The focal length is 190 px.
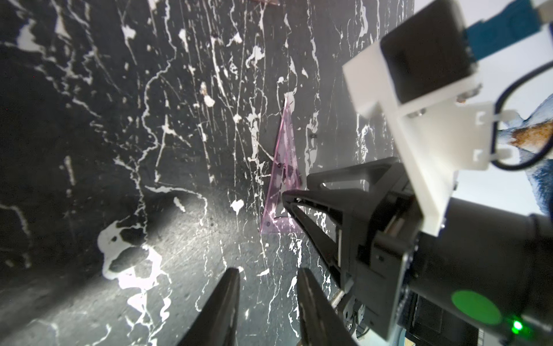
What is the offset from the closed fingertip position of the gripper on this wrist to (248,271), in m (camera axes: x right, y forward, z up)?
(-0.018, 0.066, -0.029)

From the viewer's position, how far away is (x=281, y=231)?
0.185 m

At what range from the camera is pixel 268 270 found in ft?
0.583

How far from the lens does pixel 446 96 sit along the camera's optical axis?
0.270ft

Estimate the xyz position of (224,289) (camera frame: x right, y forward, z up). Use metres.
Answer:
(-0.018, 0.078, -0.045)

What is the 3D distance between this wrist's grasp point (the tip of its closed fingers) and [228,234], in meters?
0.059

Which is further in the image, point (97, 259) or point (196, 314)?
point (196, 314)

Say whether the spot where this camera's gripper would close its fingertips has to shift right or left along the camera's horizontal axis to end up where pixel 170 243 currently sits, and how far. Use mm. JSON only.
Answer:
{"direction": "left", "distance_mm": 61}

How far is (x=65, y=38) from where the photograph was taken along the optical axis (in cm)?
8.1

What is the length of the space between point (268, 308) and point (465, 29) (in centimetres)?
22.0

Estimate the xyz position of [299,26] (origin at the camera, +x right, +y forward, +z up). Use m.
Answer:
(0.027, 0.177, 0.123)

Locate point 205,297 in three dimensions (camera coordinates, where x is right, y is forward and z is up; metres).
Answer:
(-0.046, 0.137, -0.085)

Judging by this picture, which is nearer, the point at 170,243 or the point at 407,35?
the point at 407,35

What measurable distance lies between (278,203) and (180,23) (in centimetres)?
14.1

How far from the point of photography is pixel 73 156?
86mm

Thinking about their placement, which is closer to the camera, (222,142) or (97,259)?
(97,259)

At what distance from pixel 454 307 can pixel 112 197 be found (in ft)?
0.593

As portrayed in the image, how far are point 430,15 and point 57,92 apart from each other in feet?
0.516

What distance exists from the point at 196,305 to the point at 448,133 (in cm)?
17.8

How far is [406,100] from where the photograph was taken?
0.092m

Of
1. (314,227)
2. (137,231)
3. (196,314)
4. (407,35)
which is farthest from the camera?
(314,227)

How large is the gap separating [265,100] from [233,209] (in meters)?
0.085

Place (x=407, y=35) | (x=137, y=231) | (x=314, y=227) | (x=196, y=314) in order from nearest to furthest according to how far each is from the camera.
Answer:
(x=407, y=35)
(x=137, y=231)
(x=196, y=314)
(x=314, y=227)

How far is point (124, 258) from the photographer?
0.336 ft

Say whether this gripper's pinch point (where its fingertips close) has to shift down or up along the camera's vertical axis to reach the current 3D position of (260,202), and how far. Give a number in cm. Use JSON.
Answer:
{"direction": "up", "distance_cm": 2.4}

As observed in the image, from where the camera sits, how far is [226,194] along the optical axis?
0.463 ft

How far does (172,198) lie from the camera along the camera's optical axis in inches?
4.57
